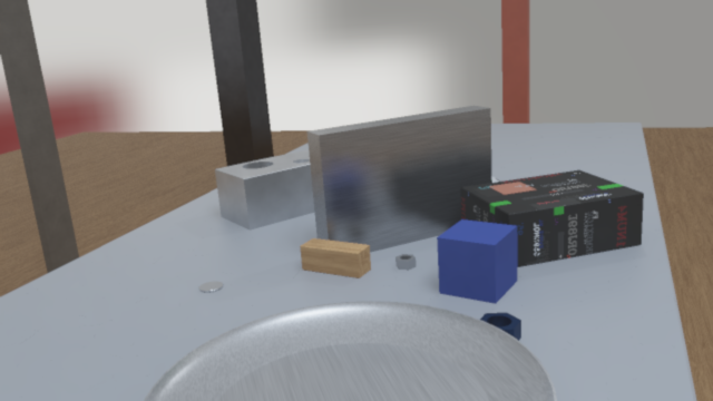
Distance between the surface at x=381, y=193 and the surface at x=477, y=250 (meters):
0.15
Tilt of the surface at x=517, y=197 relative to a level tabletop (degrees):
0
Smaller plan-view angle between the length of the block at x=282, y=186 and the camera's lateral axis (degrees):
36
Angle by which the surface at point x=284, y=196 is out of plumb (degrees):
0
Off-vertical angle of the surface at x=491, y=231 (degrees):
90
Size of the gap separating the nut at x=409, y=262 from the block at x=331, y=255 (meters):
0.02
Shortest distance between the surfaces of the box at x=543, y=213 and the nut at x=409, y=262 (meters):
0.07
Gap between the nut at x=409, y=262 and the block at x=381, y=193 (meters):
0.04
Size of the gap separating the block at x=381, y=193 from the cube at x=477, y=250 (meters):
0.09
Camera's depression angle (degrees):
16
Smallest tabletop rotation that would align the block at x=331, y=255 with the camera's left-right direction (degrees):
29
